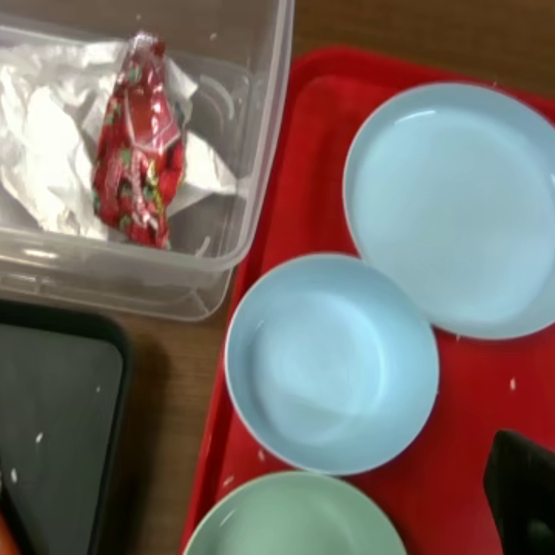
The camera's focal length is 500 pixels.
Question: red wrapper visible? Format: JSON
Answer: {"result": true}

Question: Where in the image do you see the crumpled white napkin, and how far from the camera (in inches)? Format: JSON
Answer: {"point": [25, 107], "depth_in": 11.6}

